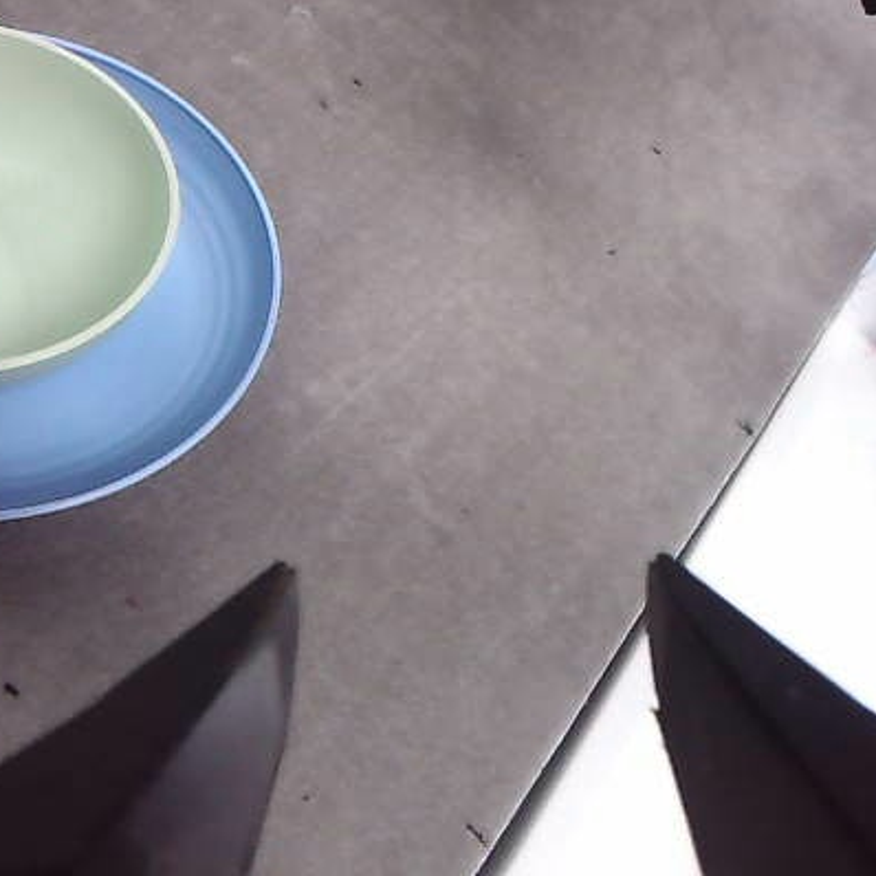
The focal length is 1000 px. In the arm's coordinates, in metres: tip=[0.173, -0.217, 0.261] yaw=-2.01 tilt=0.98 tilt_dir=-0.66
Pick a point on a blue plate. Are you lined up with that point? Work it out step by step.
Blue plate: pixel (60, 436)
Going straight down, the gripper lands at: (246, 850)
Gap right in the image ≈ -0.077 m
Gap up in the image ≈ 0.107 m
Image right, in the arm's axes = (cos(yaw), sin(yaw)) = (cos(-2.01), sin(-2.01)) = (-0.425, -0.905)
Image up, in the arm's axes = (-sin(yaw), cos(yaw)) = (0.905, -0.425)
Move = gap right · image right + gap up · image up = -0.077 · (-0.425, -0.905) + 0.107 · (0.905, -0.425) = (0.130, 0.024) m
Goal = tip + move = (0.173, -0.217) + (0.130, 0.024) = (0.303, -0.193) m
Distance to move = √(0.130² + 0.024²) = 0.132 m
Lined up (within 0.02 m)? 0.132 ≥ 0.02, so no
